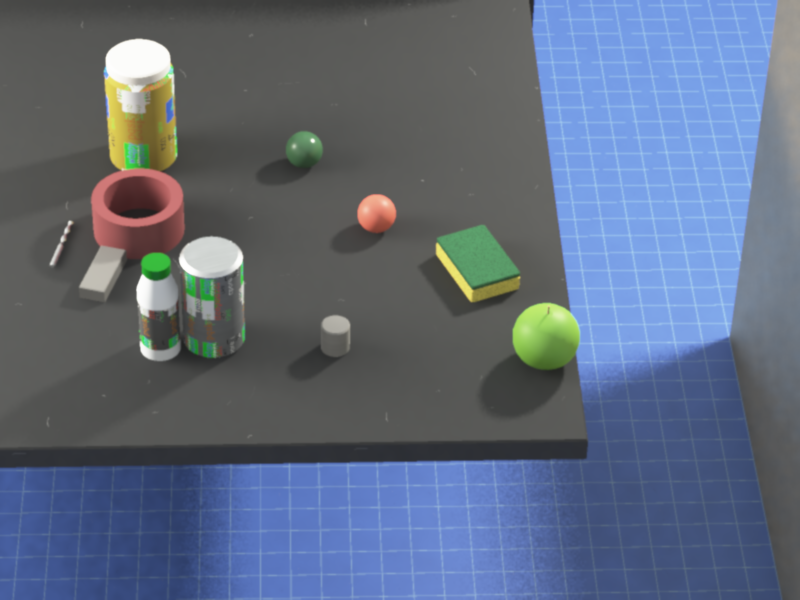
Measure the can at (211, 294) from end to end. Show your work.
Real size ≈ 13.2 cm
Opposite edges: (210, 237), (214, 357)
Size in pixels = sqrt((214 - 210)^2 + (357 - 237)^2) = 120 px
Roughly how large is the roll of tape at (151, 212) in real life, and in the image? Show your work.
Real size ≈ 10.0 cm
Opposite edges: (93, 216), (183, 210)
Size in pixels = sqrt((183 - 93)^2 + (216 - 210)^2) = 90 px
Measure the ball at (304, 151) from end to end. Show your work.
Real size ≈ 4.2 cm
Opposite edges: (304, 131), (304, 167)
Size in pixels = 167 - 131 = 36 px
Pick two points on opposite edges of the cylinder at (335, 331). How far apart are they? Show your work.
Real size ≈ 4.4 cm
Opposite edges: (335, 315), (335, 356)
Size in pixels = 356 - 315 = 41 px
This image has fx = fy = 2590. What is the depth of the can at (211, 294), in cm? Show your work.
Depth = focal length * real size / size in pixels = 2590 * 13.2 / 120 = 284.9 cm
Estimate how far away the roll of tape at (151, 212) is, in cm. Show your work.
Depth = focal length * real size / size in pixels = 2590 * 10.0 / 90 = 287.8 cm
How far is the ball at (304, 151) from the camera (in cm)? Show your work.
Depth = focal length * real size / size in pixels = 2590 * 4.2 / 36 = 302.2 cm
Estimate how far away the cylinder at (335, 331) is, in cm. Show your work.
Depth = focal length * real size / size in pixels = 2590 * 4.4 / 41 = 278.0 cm
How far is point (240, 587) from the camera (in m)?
3.369
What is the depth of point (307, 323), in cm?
282.3
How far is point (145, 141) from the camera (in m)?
2.968
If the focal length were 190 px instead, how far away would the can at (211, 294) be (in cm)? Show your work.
Depth = focal length * real size / size in pixels = 190 * 13.2 / 120 = 20.9 cm
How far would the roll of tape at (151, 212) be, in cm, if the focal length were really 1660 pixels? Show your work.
Depth = focal length * real size / size in pixels = 1660 * 10.0 / 90 = 184.4 cm
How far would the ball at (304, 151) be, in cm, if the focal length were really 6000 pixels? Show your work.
Depth = focal length * real size / size in pixels = 6000 * 4.2 / 36 = 700.0 cm
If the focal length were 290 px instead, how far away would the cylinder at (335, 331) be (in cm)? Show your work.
Depth = focal length * real size / size in pixels = 290 * 4.4 / 41 = 31.1 cm
